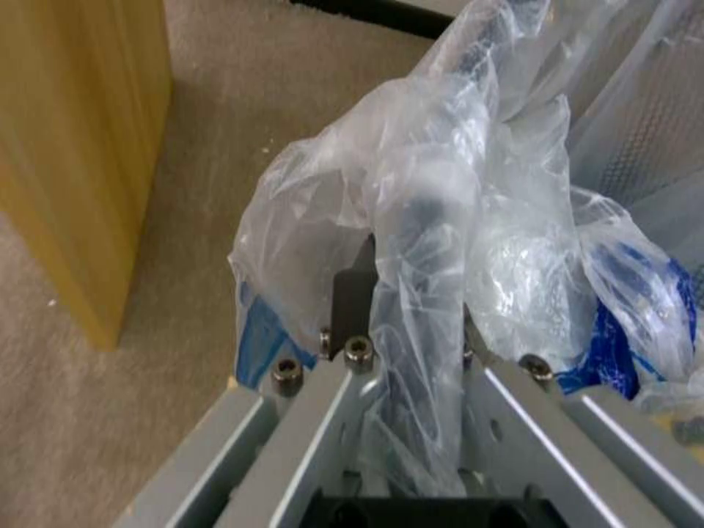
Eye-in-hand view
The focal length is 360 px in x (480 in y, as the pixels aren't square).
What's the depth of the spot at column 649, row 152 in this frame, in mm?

Around 177 mm.

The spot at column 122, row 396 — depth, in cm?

I'd say 42.5 cm.

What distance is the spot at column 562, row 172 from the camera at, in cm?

About 17.0 cm.

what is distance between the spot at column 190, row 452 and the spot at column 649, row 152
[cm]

I'd say 22.0 cm.

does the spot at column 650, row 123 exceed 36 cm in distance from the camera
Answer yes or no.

No

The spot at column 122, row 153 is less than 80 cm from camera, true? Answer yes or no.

Yes

